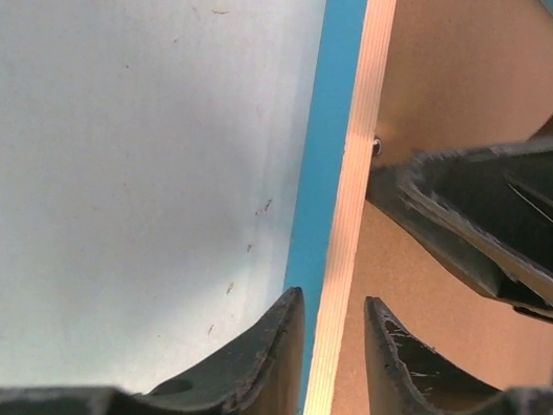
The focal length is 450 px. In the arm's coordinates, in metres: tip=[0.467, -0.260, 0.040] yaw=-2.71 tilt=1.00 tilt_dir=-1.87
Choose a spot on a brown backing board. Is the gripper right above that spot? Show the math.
Brown backing board: at (472, 90)
Where the gripper would land: (309, 300)
Offset right in the picture ≈ 0.120 m
Offset up in the picture ≈ 0.083 m
Picture right, in the arm's axes = (cos(yaw), sin(yaw)) = (cos(-2.71), sin(-2.71)) = (-0.908, -0.418)
Picture up, in the arm's axes = (-sin(yaw), cos(yaw)) = (0.418, -0.908)
Move = offset right × picture right + offset up × picture up = 0.120 × (-0.908, -0.418) + 0.083 × (0.418, -0.908) = (-0.074, -0.126) m
New position = tip + move = (0.467, -0.260) + (-0.074, -0.126) = (0.393, -0.386) m
Distance to move = √((-0.074)² + (-0.126)²) = 0.146 m
Lined up (within 0.02 m)? 0.146 ≥ 0.02, so no
